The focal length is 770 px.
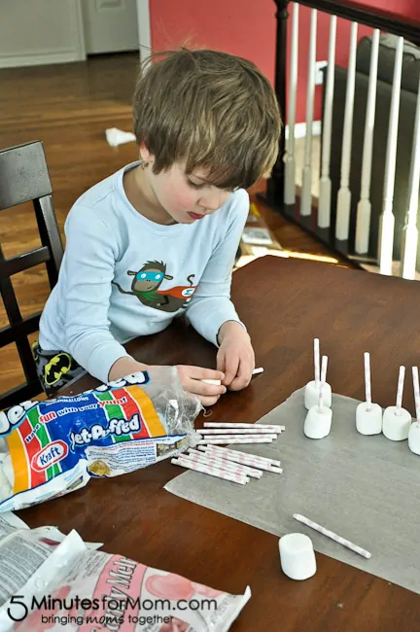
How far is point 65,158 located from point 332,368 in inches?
136

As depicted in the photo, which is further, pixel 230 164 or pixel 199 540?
pixel 230 164

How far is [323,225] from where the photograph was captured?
340cm

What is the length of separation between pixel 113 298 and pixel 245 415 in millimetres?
364

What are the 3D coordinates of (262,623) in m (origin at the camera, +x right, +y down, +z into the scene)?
(0.05, 0.28, 0.71)

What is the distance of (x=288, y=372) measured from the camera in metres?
1.10

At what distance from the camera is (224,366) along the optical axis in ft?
3.55

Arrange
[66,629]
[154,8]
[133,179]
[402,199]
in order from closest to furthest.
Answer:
[66,629]
[133,179]
[402,199]
[154,8]

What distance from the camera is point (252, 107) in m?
1.01

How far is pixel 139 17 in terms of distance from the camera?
434 centimetres

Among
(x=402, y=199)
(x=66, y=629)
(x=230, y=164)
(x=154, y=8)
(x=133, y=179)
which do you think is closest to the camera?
(x=66, y=629)

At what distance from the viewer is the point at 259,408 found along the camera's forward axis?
102 centimetres

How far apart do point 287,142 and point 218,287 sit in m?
2.56

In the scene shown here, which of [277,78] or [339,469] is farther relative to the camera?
[277,78]

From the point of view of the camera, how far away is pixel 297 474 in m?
0.89

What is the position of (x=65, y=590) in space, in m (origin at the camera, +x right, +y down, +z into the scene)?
(-0.13, 0.25, 0.71)

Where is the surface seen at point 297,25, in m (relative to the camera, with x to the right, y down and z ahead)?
(0.38, -1.27, 3.35)

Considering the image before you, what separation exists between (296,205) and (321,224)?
0.32m

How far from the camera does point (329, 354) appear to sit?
3.71 feet

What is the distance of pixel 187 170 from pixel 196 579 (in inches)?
20.8

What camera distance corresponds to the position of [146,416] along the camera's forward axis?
0.91m

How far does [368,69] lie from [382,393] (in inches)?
99.7

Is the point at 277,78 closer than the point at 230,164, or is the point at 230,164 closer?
the point at 230,164
